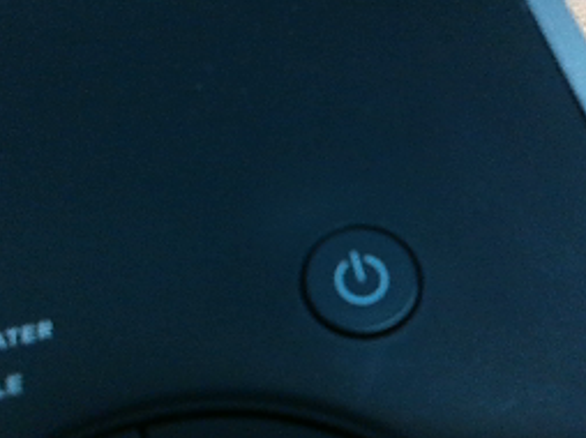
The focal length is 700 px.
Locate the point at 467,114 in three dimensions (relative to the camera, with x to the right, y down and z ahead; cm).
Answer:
(2.0, -1.2, 8.3)

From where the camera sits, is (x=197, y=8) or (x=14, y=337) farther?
(x=197, y=8)

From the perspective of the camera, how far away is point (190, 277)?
74 mm

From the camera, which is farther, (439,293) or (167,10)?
(167,10)

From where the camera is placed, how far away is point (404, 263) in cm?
7.4

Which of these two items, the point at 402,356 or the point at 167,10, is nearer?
the point at 402,356

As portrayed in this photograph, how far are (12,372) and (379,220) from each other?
1.57 inches

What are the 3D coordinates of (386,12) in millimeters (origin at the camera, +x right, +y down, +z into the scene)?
(12, -27, 91)

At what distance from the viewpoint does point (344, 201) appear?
78 mm

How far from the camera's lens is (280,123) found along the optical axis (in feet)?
0.27

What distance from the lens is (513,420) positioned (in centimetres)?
6.6

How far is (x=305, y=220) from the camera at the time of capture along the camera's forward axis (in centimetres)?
7.7

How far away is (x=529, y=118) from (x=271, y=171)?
0.03m

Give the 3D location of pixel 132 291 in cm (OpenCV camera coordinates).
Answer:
(-1.7, 0.7, 7.3)

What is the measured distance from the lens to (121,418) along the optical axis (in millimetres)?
67

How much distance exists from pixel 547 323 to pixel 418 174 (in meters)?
0.02

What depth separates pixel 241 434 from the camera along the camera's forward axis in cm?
6.5

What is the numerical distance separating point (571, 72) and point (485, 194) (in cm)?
2.1

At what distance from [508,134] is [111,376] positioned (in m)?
0.05

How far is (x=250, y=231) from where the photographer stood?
76mm
